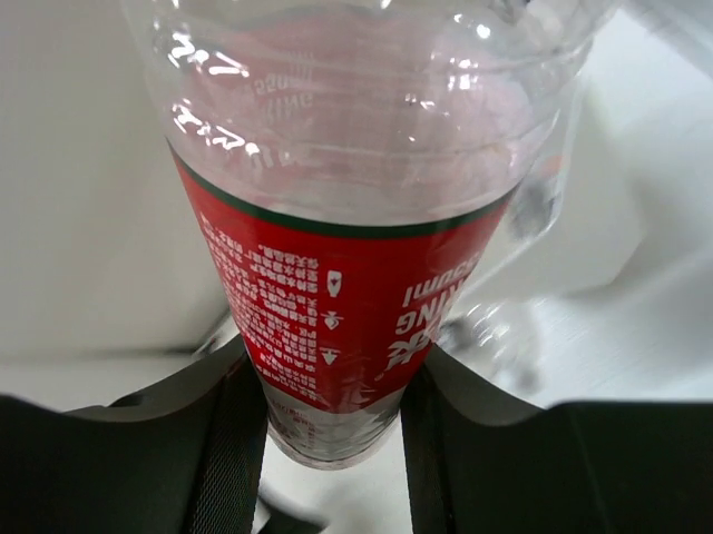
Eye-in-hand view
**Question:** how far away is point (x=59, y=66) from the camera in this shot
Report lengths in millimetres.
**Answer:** 497 millimetres.

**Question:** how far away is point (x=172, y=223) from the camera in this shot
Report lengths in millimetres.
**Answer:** 762 millimetres.

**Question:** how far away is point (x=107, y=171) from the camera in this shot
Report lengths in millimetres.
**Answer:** 631 millimetres.

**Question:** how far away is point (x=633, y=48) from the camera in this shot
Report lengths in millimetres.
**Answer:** 489 millimetres.

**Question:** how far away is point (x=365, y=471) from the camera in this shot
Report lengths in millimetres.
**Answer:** 693 millimetres.

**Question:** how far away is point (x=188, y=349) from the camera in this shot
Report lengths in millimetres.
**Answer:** 1164 millimetres.

